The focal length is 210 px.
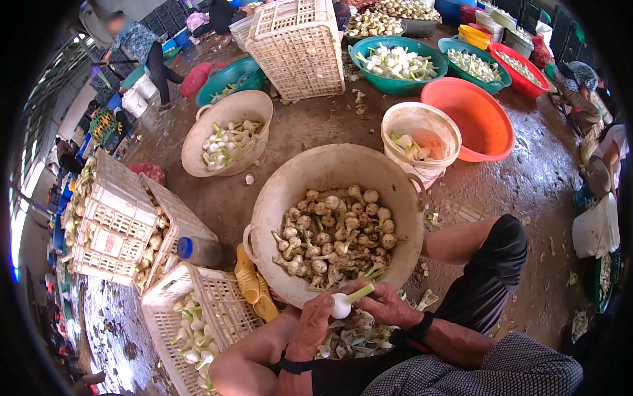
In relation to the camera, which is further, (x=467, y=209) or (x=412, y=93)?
(x=412, y=93)

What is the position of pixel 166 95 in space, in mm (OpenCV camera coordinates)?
(-1574, -1091, 1514)

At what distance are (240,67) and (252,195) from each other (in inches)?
44.91

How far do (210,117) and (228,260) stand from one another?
32.16 inches

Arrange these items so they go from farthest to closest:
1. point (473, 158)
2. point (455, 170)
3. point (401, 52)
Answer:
point (401, 52), point (455, 170), point (473, 158)

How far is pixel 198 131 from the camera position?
0.998 metres

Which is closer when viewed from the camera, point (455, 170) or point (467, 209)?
point (467, 209)

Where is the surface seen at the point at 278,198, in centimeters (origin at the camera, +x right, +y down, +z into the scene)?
(-13.7, 0.2, 72.1)

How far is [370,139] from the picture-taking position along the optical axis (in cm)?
90.9

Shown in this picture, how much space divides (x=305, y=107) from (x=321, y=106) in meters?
0.087

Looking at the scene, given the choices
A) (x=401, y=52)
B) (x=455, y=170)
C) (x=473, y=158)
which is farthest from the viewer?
(x=401, y=52)

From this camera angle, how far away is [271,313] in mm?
660

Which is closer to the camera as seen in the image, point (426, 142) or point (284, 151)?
point (426, 142)

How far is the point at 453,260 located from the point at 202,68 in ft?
7.980

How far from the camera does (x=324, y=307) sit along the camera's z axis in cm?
30.2

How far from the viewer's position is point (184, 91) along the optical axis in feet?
5.342

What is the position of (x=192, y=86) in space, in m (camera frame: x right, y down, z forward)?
(-1.300, -1.175, 1.612)

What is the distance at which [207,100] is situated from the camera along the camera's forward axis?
4.148 ft

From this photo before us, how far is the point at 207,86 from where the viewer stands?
1214 mm

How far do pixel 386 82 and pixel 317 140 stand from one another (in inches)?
17.94

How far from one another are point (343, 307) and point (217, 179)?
0.901 meters

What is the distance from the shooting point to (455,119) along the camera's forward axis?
31.79 inches

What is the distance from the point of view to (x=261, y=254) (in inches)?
23.53
